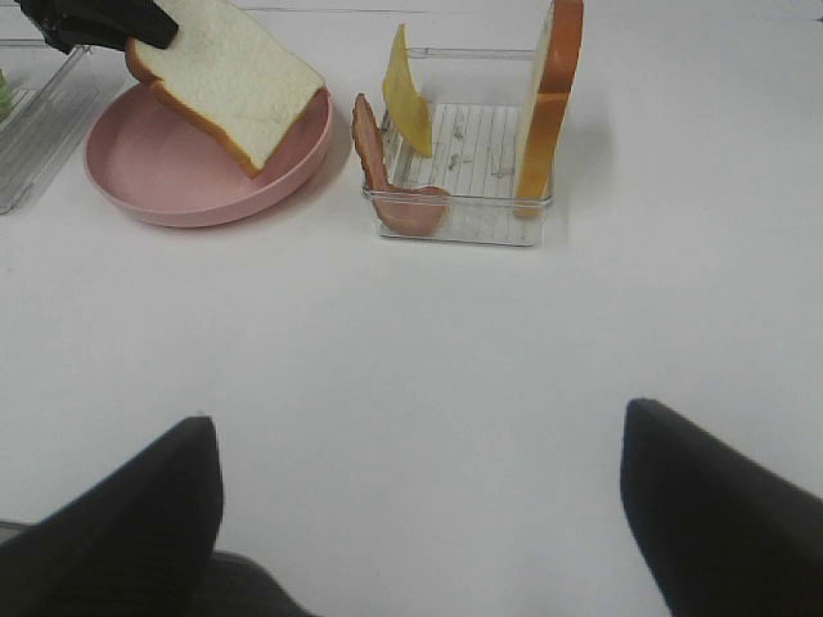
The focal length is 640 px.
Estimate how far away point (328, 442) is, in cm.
38.3
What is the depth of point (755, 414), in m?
0.378
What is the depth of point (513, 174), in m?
0.513
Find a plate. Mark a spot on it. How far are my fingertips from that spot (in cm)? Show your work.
Where the fingertips would meet: pixel (412, 451), depth: about 12.0 cm
Plate: pixel (158, 167), depth: about 54.5 cm
Forward = object depth - fingertip depth = 54.5 - 12.0 = 42.5 cm
Right of the fingertips: about -21.3 cm
Down from the fingertips: about -12.9 cm
Straight-line distance = sqrt(forward^2 + right^2 + down^2) = sqrt(42.5^2 + (-21.3)^2 + (-12.9)^2) = 49.3 cm
